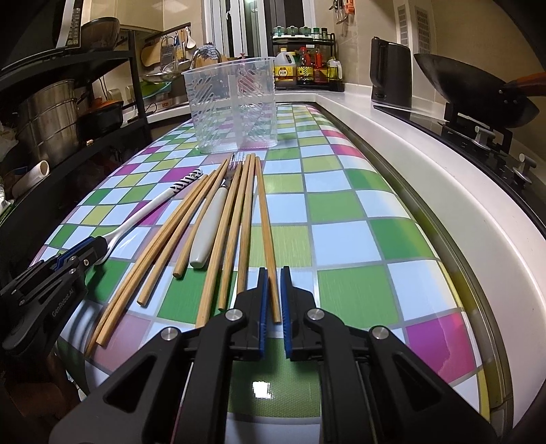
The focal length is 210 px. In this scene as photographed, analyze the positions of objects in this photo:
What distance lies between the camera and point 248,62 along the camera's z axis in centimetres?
24.6

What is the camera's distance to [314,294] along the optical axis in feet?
0.390

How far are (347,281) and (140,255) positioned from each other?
165 mm

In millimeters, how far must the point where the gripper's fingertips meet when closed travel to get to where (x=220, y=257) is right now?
43

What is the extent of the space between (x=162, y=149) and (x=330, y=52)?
125.1cm

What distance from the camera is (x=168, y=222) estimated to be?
180 millimetres

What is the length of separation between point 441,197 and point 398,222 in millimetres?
46

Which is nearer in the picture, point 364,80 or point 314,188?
point 314,188

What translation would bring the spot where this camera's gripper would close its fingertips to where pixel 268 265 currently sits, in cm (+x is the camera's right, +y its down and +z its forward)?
(-0.4, -0.9, 1.0)

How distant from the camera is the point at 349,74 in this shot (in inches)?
33.12

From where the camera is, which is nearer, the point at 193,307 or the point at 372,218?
the point at 193,307

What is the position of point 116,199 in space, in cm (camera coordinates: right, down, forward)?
(-22.6, -3.5, 24.1)

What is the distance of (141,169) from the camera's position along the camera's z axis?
0.320 m

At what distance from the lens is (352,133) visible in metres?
0.370

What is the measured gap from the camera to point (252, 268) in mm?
140

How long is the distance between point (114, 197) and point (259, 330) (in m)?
0.303

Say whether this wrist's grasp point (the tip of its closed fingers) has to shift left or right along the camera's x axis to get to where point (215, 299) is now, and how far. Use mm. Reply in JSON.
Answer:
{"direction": "left", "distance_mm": 37}

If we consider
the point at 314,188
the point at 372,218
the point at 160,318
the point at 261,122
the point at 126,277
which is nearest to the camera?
the point at 160,318

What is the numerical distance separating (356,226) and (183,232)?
14.8 centimetres

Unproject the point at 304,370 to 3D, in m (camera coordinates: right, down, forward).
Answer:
(0.016, 0.072, 0.084)

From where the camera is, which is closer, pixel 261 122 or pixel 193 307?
pixel 193 307

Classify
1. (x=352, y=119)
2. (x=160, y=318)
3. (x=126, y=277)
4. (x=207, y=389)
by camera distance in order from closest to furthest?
(x=207, y=389) → (x=160, y=318) → (x=126, y=277) → (x=352, y=119)

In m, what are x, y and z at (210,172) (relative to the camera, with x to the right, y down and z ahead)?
(-0.084, -0.070, 0.271)

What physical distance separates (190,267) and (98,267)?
0.102 m

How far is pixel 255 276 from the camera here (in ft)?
0.441

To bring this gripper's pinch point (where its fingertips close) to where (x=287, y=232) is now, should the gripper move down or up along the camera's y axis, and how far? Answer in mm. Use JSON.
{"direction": "up", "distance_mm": 30}

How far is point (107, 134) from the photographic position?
2.069ft
